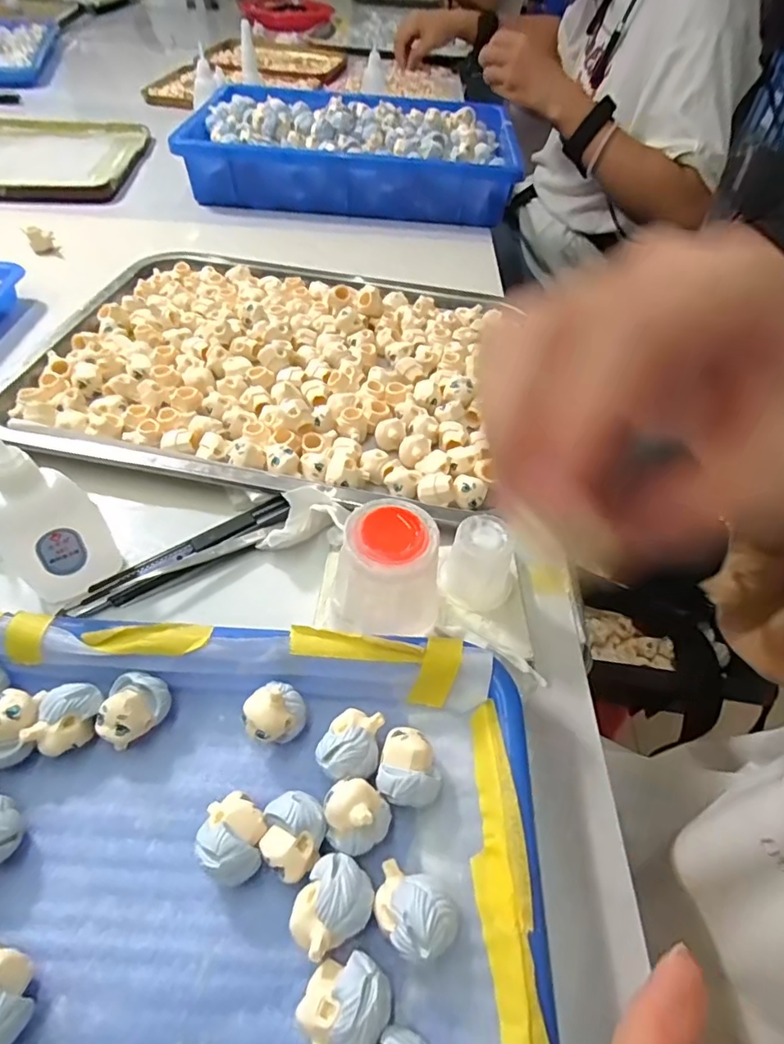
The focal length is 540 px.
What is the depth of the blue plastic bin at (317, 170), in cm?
64.2
